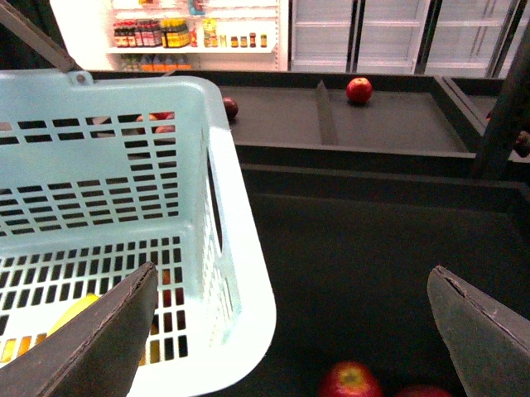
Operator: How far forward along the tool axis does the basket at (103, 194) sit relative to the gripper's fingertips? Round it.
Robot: approximately 26cm
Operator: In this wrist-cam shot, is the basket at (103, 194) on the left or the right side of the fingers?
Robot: left
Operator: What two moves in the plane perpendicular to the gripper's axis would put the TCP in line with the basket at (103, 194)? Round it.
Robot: 20cm left, 11cm down
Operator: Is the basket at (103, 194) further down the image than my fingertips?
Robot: no
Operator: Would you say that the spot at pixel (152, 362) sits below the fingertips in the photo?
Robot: yes
